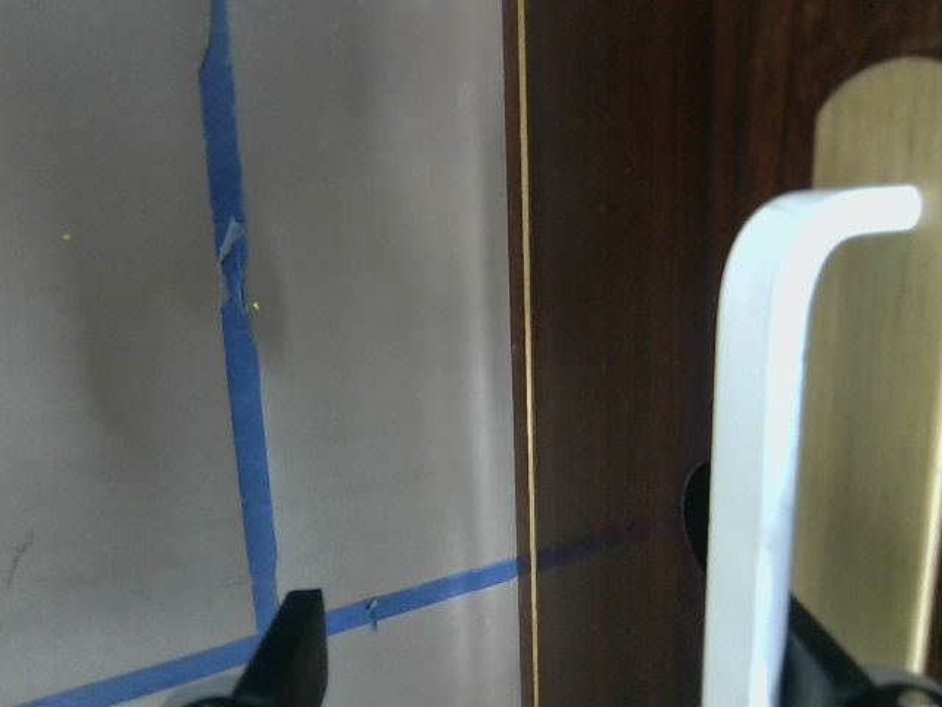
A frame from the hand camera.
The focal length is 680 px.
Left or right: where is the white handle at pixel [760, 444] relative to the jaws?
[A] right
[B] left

[A] right

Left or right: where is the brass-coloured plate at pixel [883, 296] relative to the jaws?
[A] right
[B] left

[A] right

